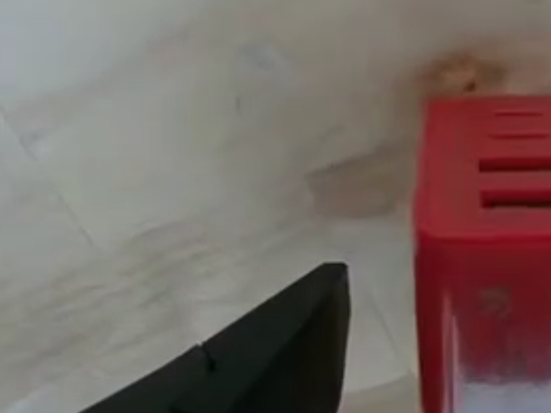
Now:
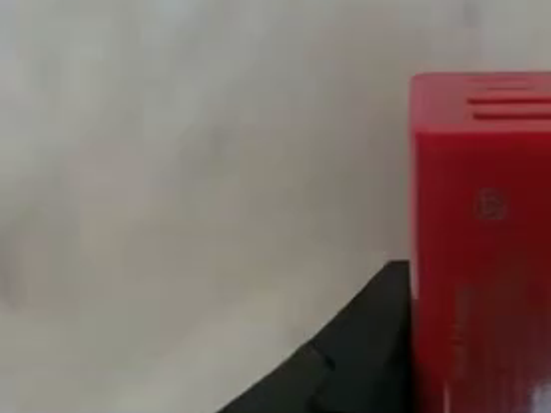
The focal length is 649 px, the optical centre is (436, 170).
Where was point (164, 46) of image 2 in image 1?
out of view
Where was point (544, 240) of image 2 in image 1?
moved
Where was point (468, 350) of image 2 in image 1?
moved
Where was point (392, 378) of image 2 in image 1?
on the gripper
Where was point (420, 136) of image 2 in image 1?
moved
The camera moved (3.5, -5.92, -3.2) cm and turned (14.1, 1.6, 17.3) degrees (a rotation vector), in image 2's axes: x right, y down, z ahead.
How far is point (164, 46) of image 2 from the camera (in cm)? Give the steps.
In image 1: out of view, so can't triangulate
Depth ~ 12.4 cm
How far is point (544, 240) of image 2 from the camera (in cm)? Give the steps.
In image 1: it moved, so can't triangulate
Depth ~ 6.8 cm
